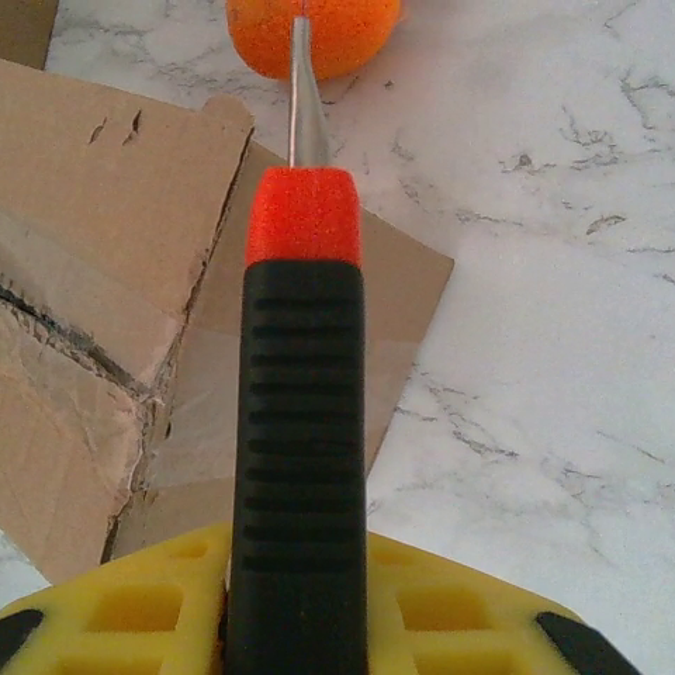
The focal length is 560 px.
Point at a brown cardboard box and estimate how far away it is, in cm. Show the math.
Position in the image: (44, 225)
Edge pixels: (2, 526), (66, 79)
Span in the image = sqrt((66 - 2)^2 + (526 - 79)^2) = 452 px
Real span ≈ 13.3 cm
Depth = focal length * real span / span in the image = 560 * 13.3 / 452 = 16.5 cm
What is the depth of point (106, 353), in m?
0.140
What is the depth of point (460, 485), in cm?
25.8
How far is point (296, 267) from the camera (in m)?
0.060
